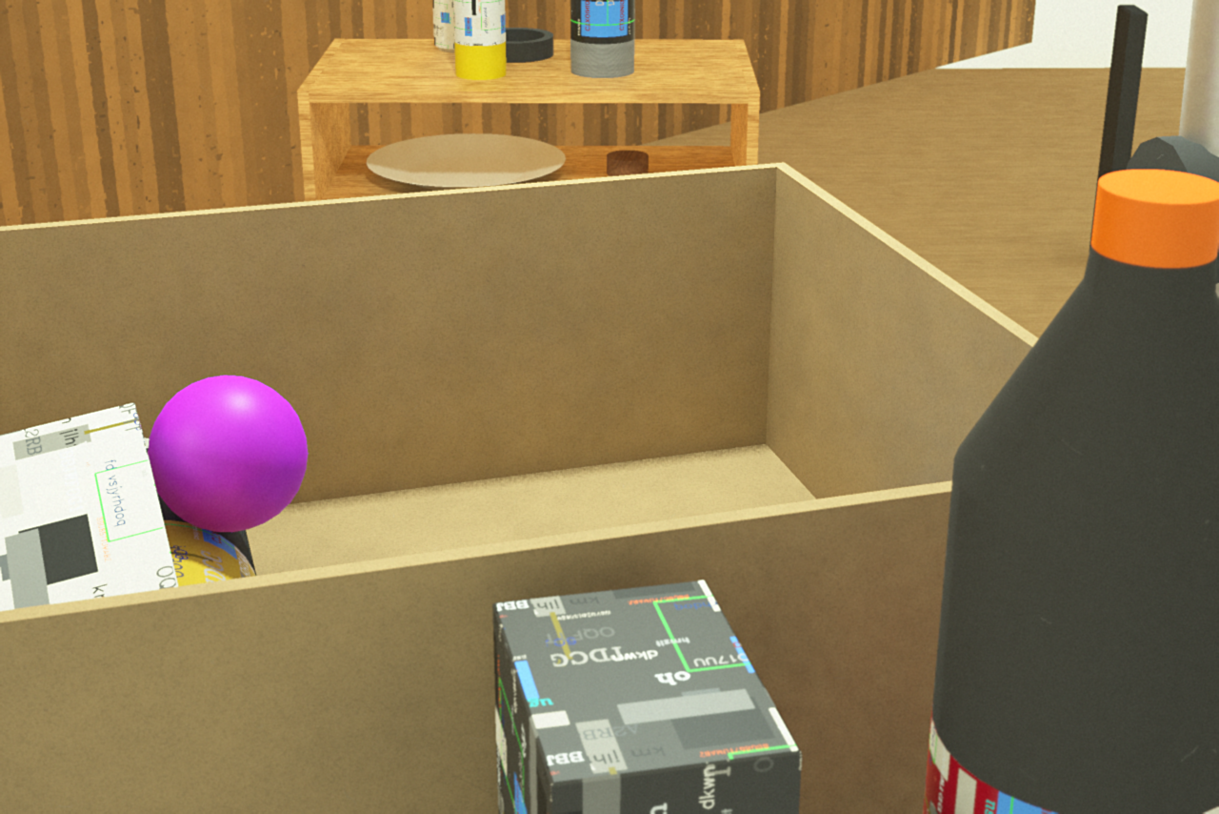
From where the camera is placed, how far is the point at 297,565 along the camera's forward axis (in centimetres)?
89.3

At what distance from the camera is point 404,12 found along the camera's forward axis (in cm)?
387.5

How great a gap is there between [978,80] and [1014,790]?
16.304 feet

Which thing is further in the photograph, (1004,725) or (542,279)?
(542,279)

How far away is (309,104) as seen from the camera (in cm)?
201.3

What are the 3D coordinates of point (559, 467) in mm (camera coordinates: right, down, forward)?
(-28, 34, 997)

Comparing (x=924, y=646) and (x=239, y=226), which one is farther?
(x=239, y=226)

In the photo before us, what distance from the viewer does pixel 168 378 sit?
910 mm

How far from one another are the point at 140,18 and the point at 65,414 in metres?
2.711

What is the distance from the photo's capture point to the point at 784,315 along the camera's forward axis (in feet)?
3.211

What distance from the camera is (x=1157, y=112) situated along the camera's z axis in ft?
15.918

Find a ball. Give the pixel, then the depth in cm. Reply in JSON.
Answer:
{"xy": [228, 454], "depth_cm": 71.8}

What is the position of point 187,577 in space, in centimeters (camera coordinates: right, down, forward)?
(-16.9, 6.8, 70.5)

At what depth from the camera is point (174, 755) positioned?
54.7cm

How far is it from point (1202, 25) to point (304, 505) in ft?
1.689

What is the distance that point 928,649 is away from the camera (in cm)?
61.8

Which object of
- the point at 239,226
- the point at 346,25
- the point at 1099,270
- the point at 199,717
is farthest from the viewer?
the point at 346,25

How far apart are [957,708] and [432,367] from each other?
525 mm
